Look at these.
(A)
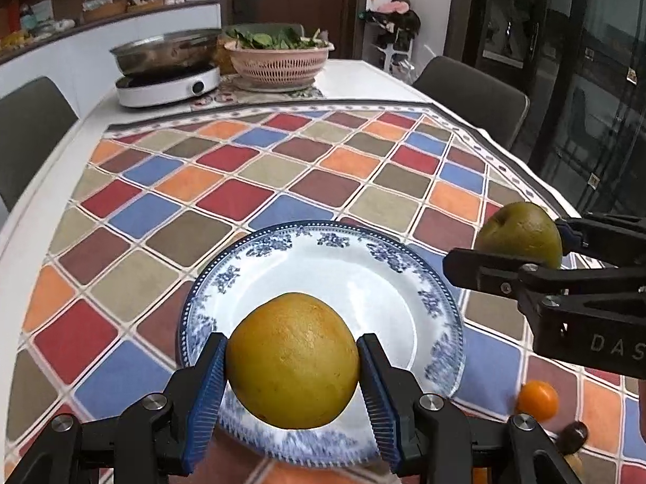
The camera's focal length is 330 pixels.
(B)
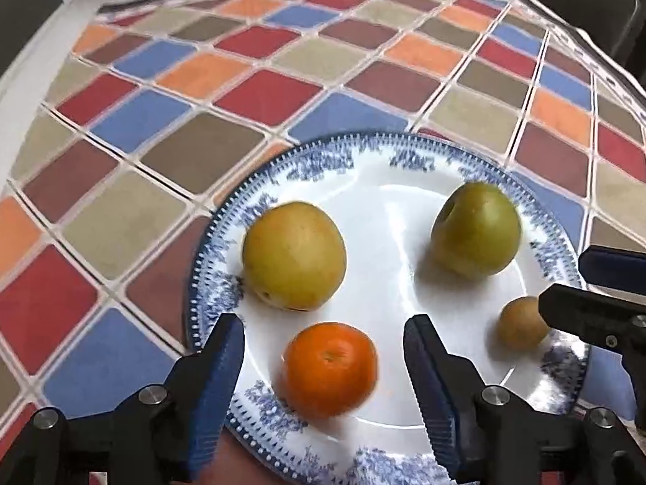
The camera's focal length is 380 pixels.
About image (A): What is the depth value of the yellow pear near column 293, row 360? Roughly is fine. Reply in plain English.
About 9 centimeters.
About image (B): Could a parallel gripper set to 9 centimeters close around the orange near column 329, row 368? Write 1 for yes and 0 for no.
1
